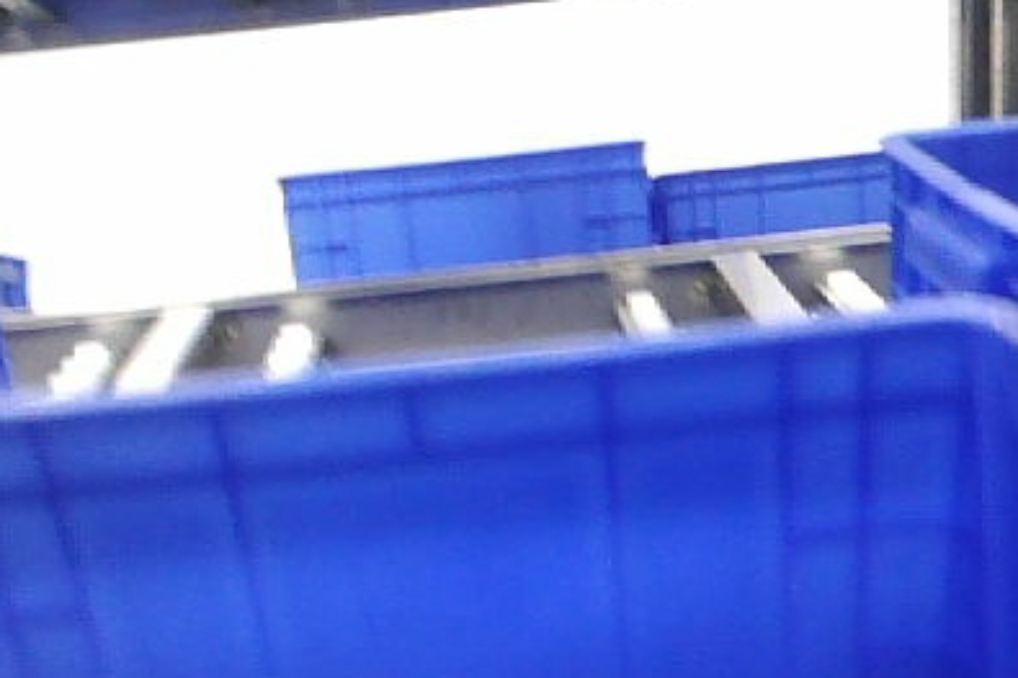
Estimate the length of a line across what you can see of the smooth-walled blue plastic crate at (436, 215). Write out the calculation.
True size ≈ 39.5 cm
Edges: (289, 231), (648, 194)
Size in the image = sqrt((648 - 289)^2 + (231 - 194)^2) = 361 px
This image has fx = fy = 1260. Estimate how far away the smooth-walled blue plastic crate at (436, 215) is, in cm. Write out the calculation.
Depth = focal length * true size / size in the image = 1260 * 39.5 / 361 = 137.9 cm
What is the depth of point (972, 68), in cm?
168.3
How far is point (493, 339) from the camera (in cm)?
108.4
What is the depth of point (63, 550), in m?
0.462
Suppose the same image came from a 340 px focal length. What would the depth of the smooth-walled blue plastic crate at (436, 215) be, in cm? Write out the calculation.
Depth = focal length * true size / size in the image = 340 * 39.5 / 361 = 37.2 cm
